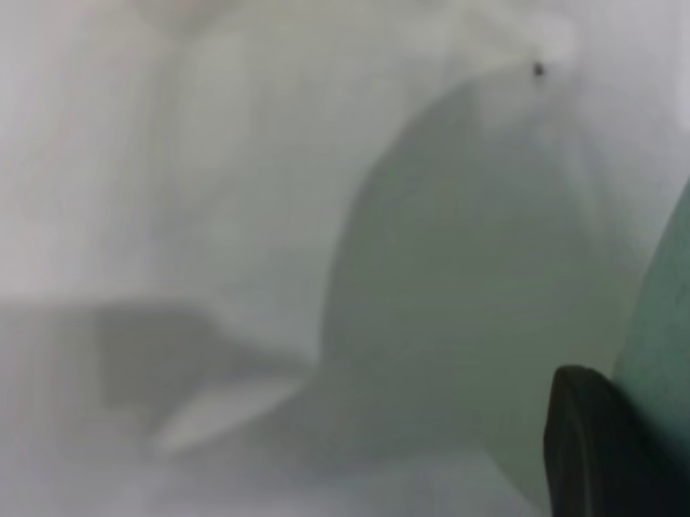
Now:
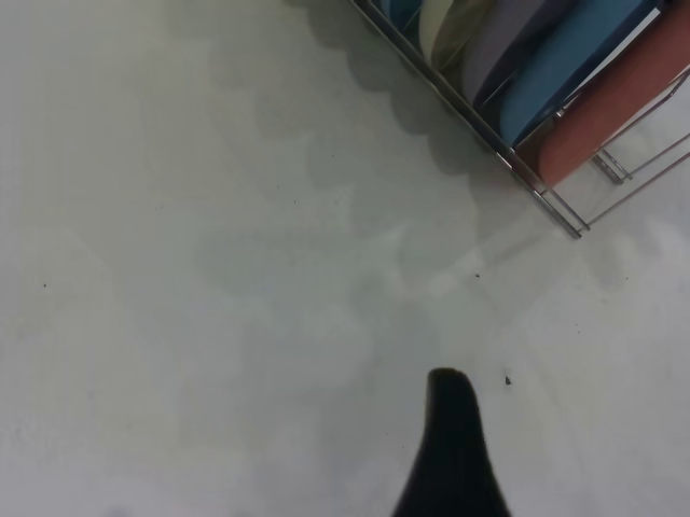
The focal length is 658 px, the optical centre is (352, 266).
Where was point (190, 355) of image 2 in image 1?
out of view
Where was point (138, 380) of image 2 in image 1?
out of view
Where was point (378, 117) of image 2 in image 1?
out of view
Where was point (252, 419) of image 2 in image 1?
[74, 168]
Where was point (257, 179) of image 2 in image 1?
out of view
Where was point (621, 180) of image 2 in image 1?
out of view
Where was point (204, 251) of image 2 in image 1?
out of view
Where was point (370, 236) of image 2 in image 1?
out of view
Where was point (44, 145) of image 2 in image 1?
out of view
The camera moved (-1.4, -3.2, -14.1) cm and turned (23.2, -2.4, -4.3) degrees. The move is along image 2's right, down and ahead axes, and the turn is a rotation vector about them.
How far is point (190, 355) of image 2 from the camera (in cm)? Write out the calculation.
In image 1: out of view, so can't triangulate
Estimated depth ≈ 29.5 cm
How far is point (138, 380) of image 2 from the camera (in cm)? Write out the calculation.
In image 1: out of view, so can't triangulate
Estimated depth ≈ 28.0 cm
